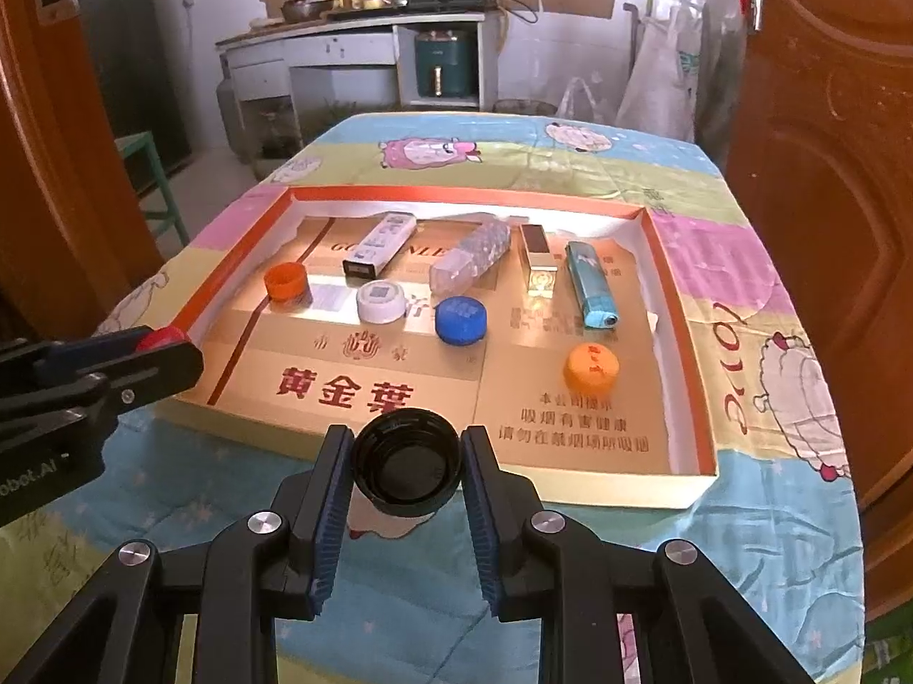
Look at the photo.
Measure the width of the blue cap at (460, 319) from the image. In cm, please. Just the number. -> 2.9
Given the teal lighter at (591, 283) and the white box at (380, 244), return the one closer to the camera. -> teal lighter
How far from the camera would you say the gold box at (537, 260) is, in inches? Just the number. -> 10.8
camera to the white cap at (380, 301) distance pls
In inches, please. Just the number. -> 10.2
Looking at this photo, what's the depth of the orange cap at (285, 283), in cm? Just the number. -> 28.5
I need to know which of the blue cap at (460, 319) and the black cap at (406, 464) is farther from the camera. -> blue cap
